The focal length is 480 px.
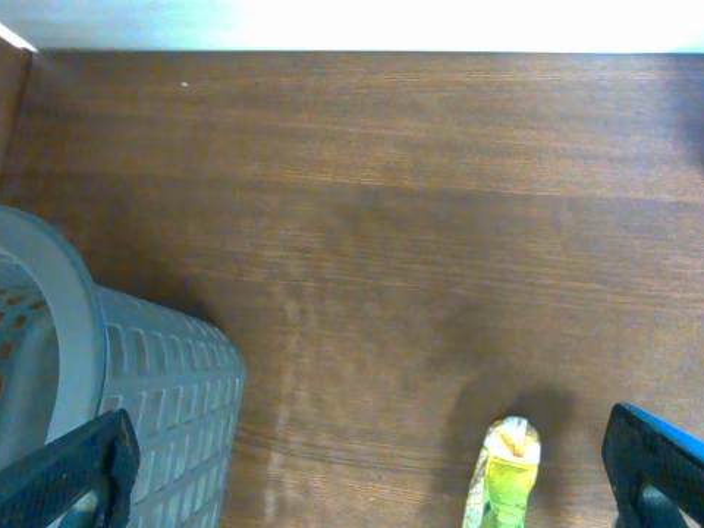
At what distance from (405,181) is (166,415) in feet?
1.00

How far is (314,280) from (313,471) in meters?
0.18

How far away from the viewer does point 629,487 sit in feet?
0.27

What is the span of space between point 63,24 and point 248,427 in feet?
1.63

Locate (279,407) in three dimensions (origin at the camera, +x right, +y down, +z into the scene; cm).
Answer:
(-7.0, 13.8, 46.4)

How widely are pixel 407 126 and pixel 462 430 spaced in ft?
1.00

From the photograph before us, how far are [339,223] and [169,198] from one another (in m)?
0.20

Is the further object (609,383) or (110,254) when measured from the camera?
(110,254)

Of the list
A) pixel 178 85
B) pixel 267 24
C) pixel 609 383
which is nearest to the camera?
pixel 609 383

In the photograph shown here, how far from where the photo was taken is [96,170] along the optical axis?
55.8 centimetres

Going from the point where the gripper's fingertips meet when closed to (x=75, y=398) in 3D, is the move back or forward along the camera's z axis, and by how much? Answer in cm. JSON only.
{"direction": "forward", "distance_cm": 10.4}

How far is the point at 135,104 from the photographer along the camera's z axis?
0.56 m

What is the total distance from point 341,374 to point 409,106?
0.927ft

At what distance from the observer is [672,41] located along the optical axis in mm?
437

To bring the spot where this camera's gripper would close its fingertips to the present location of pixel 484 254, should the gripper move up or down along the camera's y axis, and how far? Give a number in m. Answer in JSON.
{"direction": "up", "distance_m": 0.043}

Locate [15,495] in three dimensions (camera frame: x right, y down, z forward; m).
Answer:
(-0.047, 0.033, 0.069)

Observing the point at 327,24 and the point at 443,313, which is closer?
the point at 443,313

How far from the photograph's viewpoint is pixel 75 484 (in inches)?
3.17

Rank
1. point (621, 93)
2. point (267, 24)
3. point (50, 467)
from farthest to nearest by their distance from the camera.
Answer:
point (267, 24), point (621, 93), point (50, 467)

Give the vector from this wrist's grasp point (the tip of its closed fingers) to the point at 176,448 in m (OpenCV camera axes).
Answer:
(-0.120, 0.089, 0.227)

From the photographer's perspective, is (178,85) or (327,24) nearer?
(327,24)

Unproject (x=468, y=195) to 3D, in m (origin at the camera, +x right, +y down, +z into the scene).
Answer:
(0.115, -0.067, 0.466)

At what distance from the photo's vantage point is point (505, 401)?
1.389 ft

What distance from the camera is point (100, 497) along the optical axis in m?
0.09

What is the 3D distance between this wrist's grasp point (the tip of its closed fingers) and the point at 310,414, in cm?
38.0

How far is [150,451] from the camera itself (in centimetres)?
28.2

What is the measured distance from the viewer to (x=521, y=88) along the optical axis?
1.558 ft
